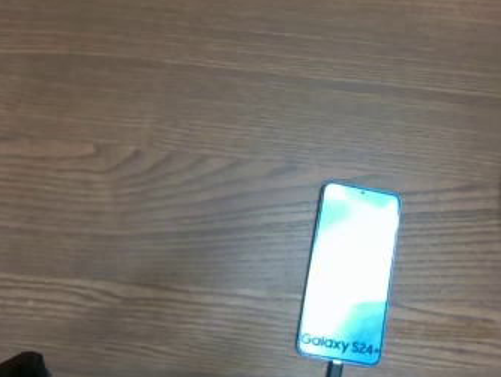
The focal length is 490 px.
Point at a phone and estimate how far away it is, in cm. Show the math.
Position in the image: (360, 212)
Endpoints: (337, 359), (362, 188)
Span in the image = √((362 - 337)² + (359 - 188)²) = 173 px
Actual span ≈ 15.6 cm
Depth = focal length × actual span / span in the image = 490 × 15.6 / 173 = 44.2 cm
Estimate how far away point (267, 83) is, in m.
0.477
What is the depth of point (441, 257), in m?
0.463
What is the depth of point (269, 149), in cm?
46.4
